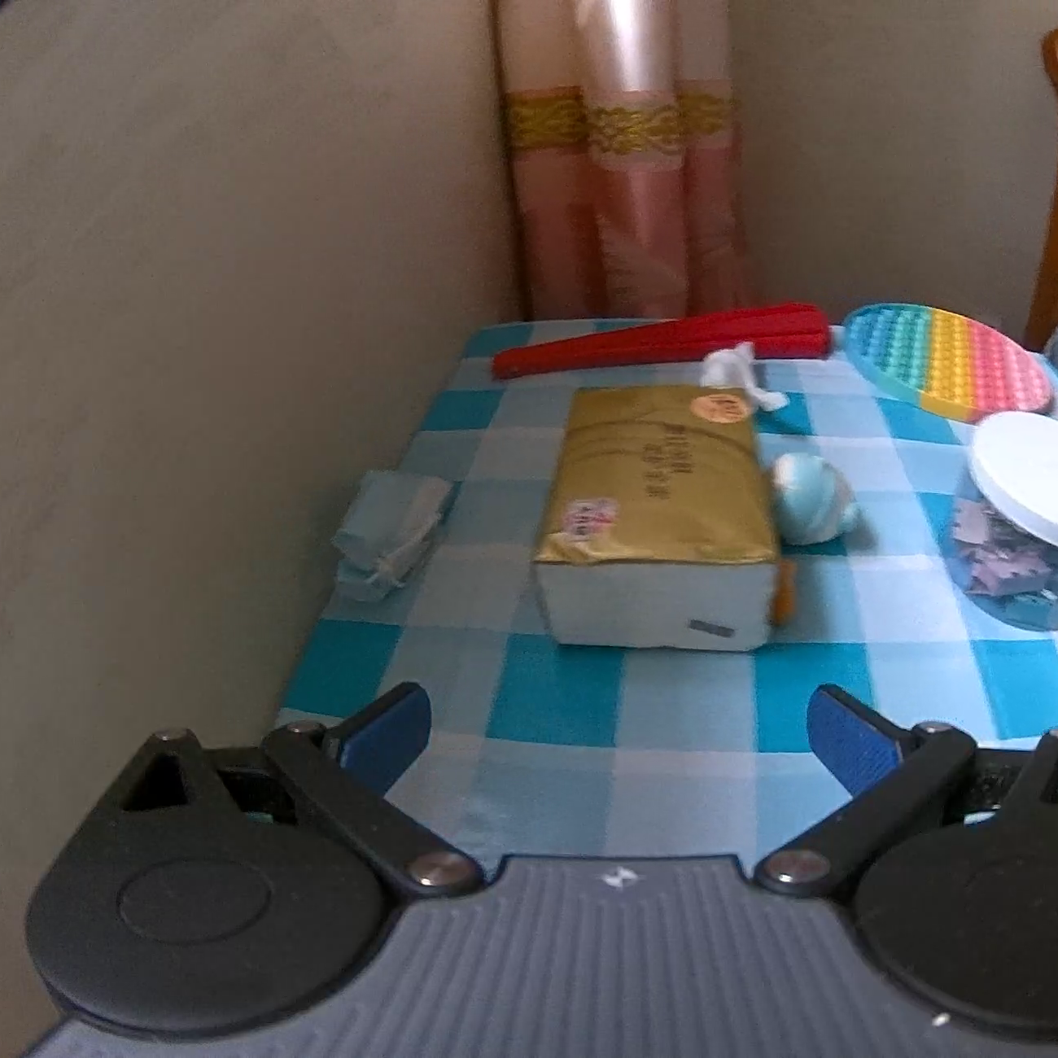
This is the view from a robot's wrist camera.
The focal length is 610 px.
[request] If a pan meant to centre the light blue soft toy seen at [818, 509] went the wrong way, which edge of the view would the light blue soft toy drift toward, right or left? Answer in JSON.
[reply] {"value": "right"}
[request] With the camera held level facing north, which way from centre lies the light blue soft toy, west or east? Answer in JSON.
[reply] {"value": "east"}
